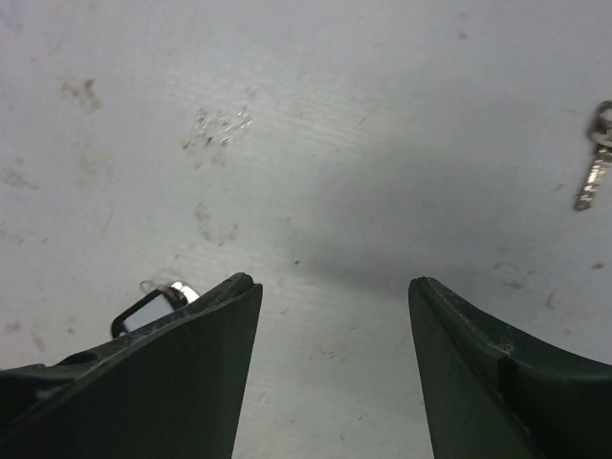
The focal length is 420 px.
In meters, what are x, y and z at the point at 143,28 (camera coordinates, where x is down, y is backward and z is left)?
(-0.098, -0.207, 0.078)

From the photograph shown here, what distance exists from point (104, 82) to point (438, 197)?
0.176 metres

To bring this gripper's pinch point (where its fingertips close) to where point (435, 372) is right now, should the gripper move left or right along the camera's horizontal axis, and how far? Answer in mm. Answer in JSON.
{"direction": "right", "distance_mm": 23}

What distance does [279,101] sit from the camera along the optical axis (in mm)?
205

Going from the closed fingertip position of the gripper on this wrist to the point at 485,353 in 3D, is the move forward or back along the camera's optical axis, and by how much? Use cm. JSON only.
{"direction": "back", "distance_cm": 7.8}

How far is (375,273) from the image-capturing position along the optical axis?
0.212 metres

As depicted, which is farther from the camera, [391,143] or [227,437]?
[391,143]

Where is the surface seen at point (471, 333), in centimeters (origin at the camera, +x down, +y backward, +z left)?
(2.2, -8.4, -3.4)

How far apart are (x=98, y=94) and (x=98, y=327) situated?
12.4 centimetres

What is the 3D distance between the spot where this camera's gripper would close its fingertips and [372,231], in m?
0.067

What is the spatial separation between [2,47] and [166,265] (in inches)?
5.30

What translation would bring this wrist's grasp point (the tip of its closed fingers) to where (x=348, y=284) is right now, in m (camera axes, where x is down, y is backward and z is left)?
(0.011, -0.066, -0.013)

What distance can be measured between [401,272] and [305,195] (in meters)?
0.062

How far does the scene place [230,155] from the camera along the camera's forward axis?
0.212 metres

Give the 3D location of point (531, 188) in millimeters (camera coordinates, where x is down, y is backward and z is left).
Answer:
(-20, -195, -111)

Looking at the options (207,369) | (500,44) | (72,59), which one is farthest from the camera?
(72,59)

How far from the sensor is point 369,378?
0.728 feet

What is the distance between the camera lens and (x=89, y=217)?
0.745 feet

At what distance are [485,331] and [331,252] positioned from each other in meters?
0.132

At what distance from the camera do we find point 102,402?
0.055m

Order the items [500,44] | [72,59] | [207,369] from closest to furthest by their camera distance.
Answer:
[207,369]
[500,44]
[72,59]

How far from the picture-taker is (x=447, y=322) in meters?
0.092

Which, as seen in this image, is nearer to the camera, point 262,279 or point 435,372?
point 435,372

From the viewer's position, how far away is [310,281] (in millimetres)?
217

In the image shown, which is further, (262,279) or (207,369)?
(262,279)

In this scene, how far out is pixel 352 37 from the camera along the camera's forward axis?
7.68 inches

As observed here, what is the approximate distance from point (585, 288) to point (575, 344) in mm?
31
